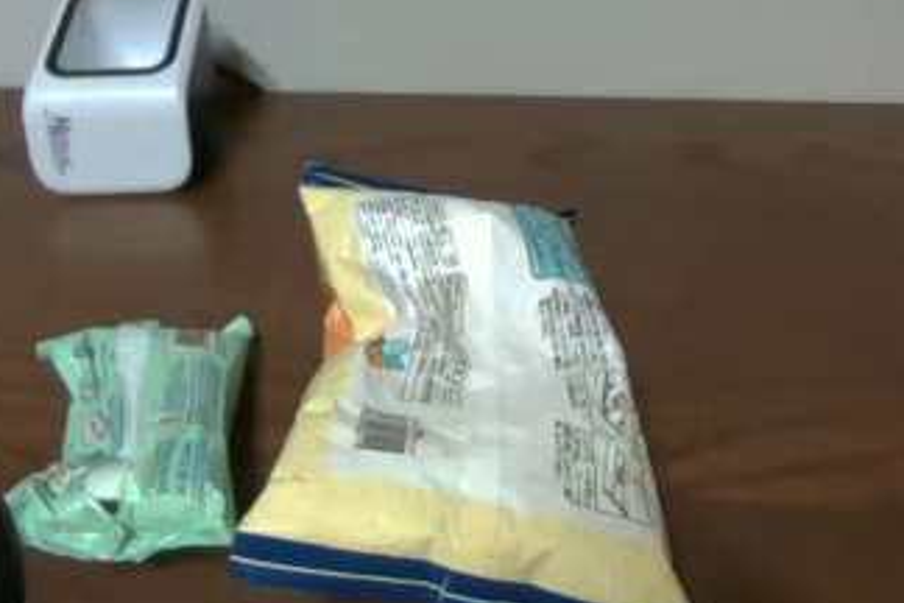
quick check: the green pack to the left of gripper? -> Yes.
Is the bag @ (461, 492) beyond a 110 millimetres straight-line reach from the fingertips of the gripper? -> Yes.
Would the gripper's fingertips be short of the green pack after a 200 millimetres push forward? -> No.
